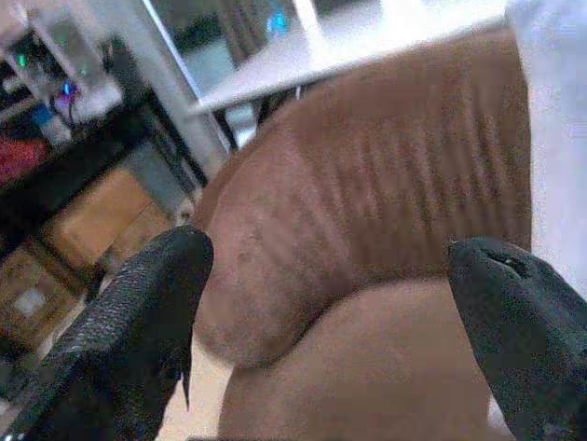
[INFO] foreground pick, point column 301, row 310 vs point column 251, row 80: point column 301, row 310
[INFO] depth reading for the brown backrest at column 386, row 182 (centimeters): 64.1
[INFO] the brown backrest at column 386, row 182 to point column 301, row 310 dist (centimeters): 28.5
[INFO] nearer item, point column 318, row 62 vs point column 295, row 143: point column 295, row 143
